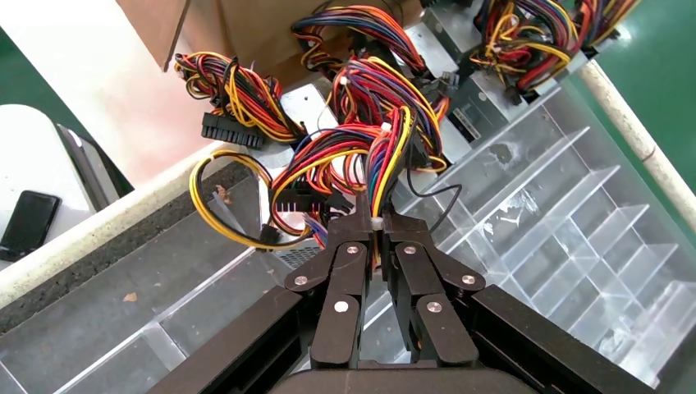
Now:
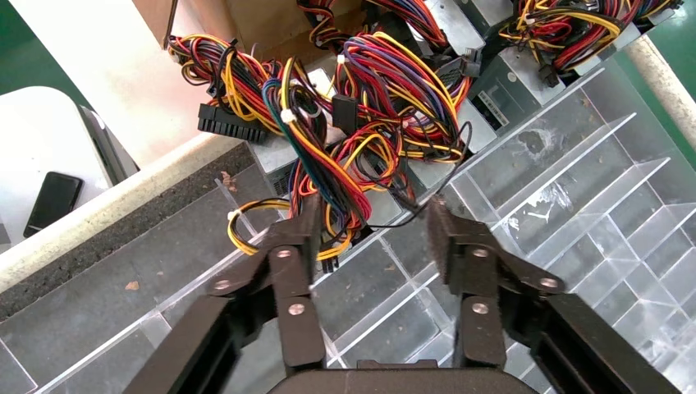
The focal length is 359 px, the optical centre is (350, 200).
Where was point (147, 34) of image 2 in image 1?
[137, 56]
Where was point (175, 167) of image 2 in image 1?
[177, 181]
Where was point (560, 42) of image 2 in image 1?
[522, 66]
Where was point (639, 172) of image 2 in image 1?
[595, 179]
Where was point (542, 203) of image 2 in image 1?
[512, 209]
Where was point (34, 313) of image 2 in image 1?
[30, 329]
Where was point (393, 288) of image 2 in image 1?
[381, 291]
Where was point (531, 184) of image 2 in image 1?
[502, 191]
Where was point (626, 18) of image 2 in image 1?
[574, 48]
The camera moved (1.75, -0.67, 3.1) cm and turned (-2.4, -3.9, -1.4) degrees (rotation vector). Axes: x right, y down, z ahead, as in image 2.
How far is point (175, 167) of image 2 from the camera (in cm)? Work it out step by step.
In image 1: (177, 181)
Lens distortion: small
With the camera's turn undone = (177, 181) rotated by (2.4, 3.9, 1.4) degrees = (206, 163)
Parallax in x = 206 - 175 = 31 px
Pixels from centre = 206 - 350 = -144 px
Depth = (focal length · move right - pixels from centre · move ahead) / parallax = (359 · 1.75 - (-144) · 3.1) / 31 = (628.25 - (-446.4)) / 31 = 1074.65 / 31 = 34.7 cm
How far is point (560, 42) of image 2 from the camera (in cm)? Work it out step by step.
In image 1: (522, 66)
Lens distortion: small
With the camera's turn undone = (522, 66) rotated by (2.4, 3.9, 1.4) degrees = (560, 48)
Parallax in y = 48 - 42 = 6 px, too small to triangulate
Depth by eye ≈ 32.2 cm
